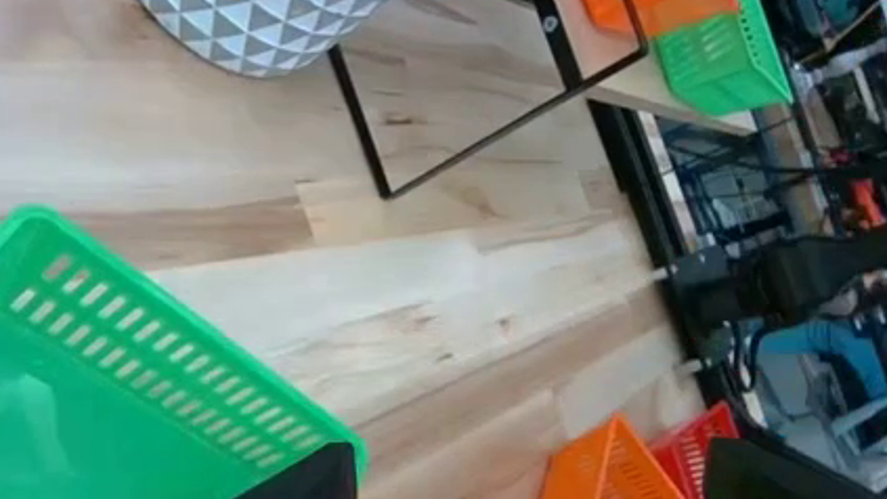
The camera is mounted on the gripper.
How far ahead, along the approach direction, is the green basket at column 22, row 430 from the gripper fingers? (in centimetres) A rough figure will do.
12 centimetres from the fingertips.
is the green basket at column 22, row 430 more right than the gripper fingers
no
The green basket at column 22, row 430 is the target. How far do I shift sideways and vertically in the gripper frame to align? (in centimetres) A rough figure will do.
Go 17 centimetres left and 5 centimetres down.
